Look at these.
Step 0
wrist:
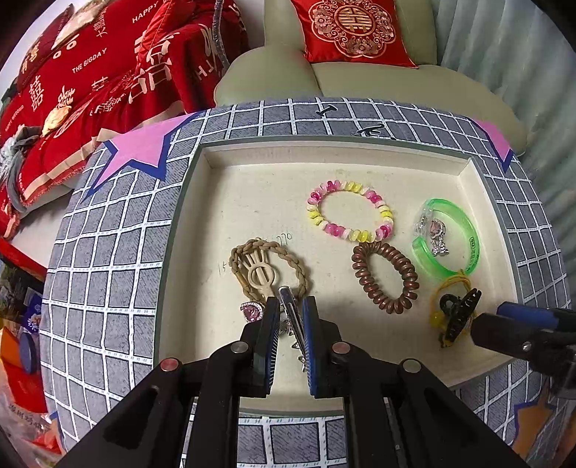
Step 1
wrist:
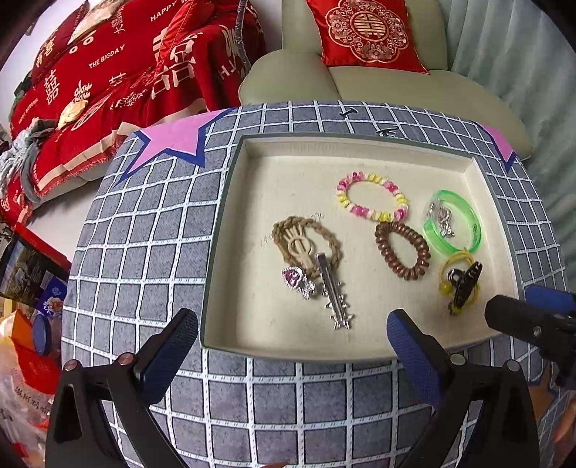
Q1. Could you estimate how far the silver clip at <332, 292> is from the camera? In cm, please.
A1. 17.6 centimetres

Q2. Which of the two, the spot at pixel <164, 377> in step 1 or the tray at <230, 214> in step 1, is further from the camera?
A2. the tray at <230, 214> in step 1

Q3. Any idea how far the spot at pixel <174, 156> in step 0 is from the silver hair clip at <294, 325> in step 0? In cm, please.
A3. 23.4 centimetres

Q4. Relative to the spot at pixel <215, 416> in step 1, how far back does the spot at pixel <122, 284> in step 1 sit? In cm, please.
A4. 6.0 centimetres

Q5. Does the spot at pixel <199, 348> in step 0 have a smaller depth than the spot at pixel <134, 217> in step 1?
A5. yes

